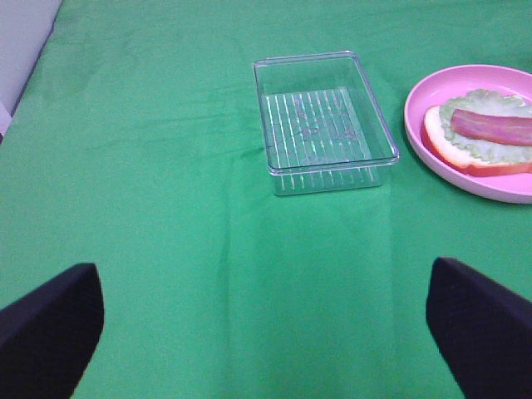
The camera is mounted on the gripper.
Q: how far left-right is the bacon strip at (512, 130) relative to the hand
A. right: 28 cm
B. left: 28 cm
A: A
